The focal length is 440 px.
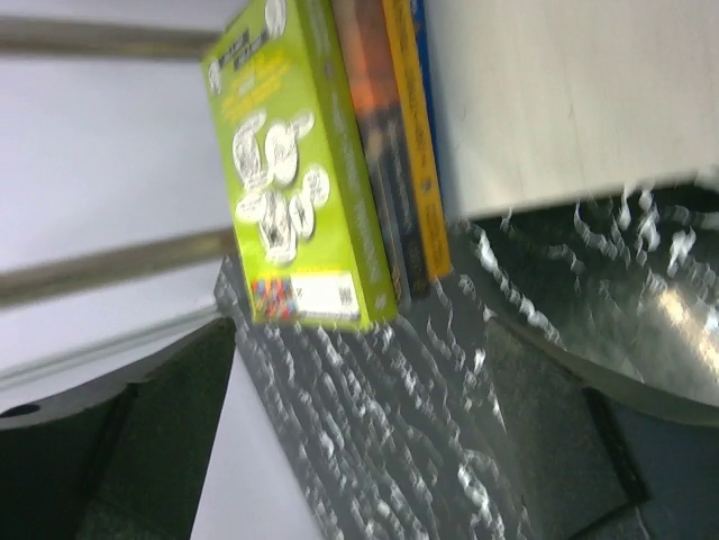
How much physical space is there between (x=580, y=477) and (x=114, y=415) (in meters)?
0.09

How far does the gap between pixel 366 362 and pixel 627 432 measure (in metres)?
0.49

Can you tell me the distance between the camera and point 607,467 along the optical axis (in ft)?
0.25

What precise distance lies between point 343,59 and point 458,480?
0.42 m

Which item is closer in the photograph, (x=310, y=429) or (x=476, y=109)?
(x=476, y=109)

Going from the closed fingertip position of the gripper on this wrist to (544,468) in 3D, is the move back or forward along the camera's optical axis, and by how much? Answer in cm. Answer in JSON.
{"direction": "back", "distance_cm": 4.7}

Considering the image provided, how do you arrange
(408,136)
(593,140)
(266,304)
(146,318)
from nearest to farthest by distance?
(593,140) → (408,136) → (266,304) → (146,318)

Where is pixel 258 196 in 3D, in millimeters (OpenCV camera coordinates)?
(-72, -54, 300)

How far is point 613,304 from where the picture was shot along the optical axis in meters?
0.29

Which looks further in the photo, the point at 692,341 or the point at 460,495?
the point at 460,495

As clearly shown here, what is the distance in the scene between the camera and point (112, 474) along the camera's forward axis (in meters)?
0.08

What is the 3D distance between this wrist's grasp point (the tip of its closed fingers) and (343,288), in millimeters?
108

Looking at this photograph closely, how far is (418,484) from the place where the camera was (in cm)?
52.9

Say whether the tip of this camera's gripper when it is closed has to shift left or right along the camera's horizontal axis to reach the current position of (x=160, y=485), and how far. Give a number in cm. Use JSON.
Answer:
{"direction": "left", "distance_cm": 4.3}

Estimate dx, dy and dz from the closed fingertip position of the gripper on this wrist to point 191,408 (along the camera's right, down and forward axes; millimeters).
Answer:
(-43, 15, -36)

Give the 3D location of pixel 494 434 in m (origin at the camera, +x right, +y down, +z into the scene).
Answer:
(0.121, 0.147, 0.404)

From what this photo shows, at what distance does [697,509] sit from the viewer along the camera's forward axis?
0.193 ft

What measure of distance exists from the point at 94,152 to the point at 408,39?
42.7 centimetres

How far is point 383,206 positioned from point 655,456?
198mm

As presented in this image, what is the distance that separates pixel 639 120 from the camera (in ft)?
0.63

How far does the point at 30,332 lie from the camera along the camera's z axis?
76.2 centimetres

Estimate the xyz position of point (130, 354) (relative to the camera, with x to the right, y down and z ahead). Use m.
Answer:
(-0.508, 0.174, 0.952)

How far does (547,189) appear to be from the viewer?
23.3cm

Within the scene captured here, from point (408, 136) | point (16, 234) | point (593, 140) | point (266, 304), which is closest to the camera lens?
point (593, 140)

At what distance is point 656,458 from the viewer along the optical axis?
0.06 metres

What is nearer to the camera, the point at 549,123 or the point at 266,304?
the point at 549,123

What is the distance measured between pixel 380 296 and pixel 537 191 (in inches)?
4.07
